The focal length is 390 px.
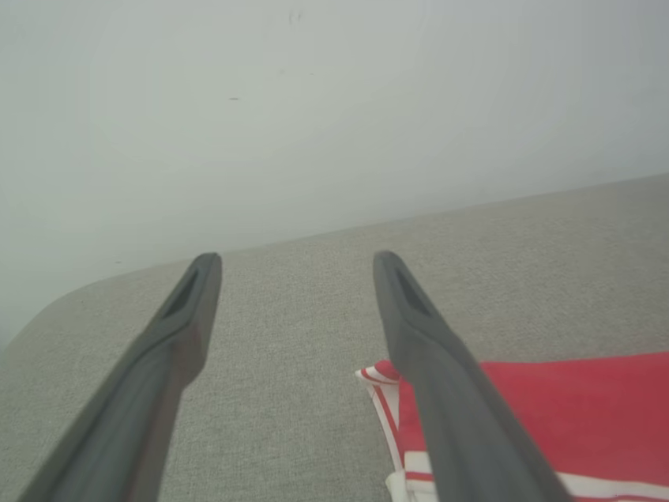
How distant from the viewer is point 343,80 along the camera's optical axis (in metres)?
0.550

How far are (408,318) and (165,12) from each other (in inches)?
22.52

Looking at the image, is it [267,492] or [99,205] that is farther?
[99,205]

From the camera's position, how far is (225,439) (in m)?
0.252

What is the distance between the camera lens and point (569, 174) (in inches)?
26.34

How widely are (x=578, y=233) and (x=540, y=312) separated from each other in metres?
0.138

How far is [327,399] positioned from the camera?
0.269 metres

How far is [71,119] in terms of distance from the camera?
534 millimetres

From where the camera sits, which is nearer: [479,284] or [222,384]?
[222,384]

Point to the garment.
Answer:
(662, 406)

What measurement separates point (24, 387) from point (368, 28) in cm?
57.4

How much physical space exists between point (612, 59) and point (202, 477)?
0.747 meters

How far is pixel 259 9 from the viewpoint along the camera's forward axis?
0.496 m

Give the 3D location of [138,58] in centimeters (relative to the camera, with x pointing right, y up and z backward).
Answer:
(-27.0, 26.7, -50.5)

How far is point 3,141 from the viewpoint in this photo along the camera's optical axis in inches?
21.11

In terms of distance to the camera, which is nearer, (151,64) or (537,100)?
(151,64)

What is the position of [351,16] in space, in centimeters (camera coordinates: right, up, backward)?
(2.4, 31.9, -51.2)

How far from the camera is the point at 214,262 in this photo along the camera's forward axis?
0.100 meters
